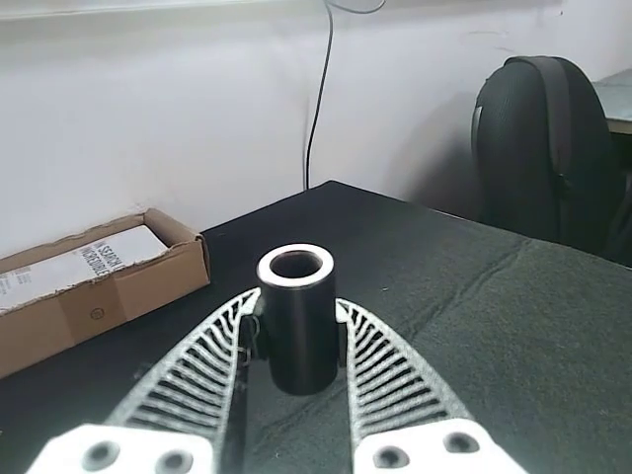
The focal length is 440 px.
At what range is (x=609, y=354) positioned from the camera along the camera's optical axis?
32.7 centimetres

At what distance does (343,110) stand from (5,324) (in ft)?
1.589

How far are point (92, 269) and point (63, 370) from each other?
0.093 m

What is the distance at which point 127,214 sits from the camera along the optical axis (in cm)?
49.7

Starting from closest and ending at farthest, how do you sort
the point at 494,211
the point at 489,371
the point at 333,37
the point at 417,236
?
the point at 489,371, the point at 417,236, the point at 333,37, the point at 494,211

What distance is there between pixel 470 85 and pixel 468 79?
1.4cm

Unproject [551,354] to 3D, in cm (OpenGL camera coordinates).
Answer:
(16.5, -8.6, -33.1)

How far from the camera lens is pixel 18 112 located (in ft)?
1.323

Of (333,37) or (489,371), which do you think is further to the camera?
(333,37)

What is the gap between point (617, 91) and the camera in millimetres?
1041

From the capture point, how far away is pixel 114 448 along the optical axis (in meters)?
0.074

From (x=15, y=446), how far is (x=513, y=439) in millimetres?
317

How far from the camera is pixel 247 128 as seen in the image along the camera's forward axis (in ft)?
1.846

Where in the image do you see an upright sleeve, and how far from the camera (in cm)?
(296,341), 11.8 cm

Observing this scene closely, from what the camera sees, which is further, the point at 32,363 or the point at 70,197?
the point at 70,197

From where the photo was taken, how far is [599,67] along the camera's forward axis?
44.42 inches

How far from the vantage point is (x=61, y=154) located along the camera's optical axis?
0.439 meters

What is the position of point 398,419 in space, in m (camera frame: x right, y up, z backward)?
(0.014, -0.035, -0.086)
